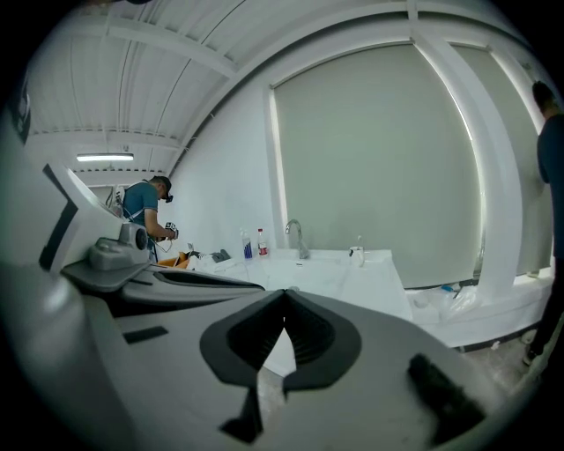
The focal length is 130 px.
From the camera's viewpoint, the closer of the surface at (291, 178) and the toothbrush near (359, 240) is the toothbrush near (359, 240).
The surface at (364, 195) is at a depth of 0.80 m.
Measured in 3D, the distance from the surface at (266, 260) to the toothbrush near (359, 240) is 0.60 m.
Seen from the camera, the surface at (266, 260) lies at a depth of 0.90 m.
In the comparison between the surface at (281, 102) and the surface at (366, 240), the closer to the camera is the surface at (366, 240).
